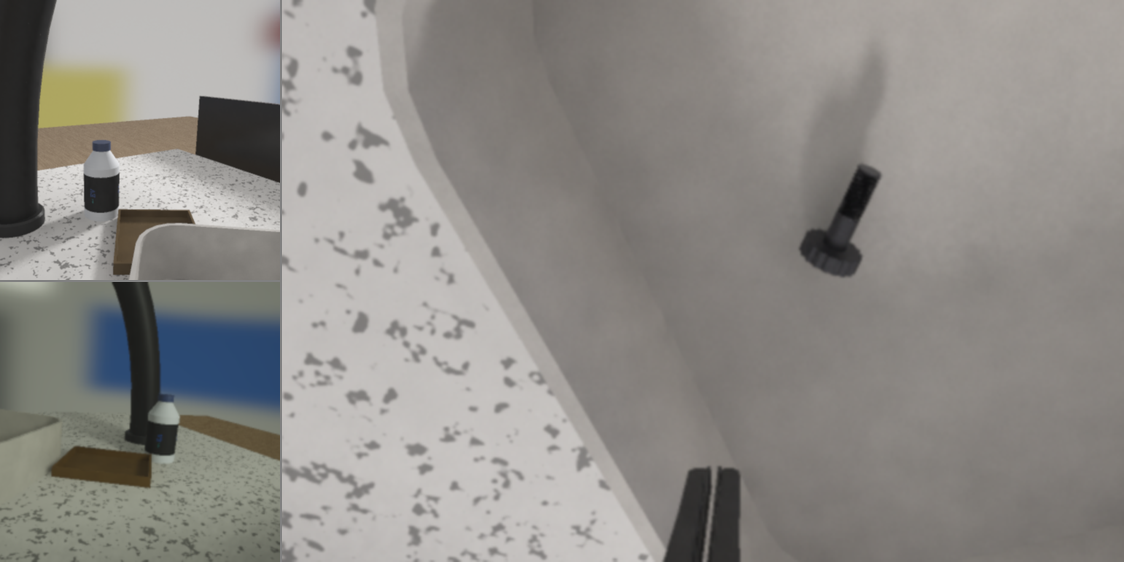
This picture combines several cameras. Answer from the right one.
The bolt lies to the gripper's right.
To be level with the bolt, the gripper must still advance 3.9 in.
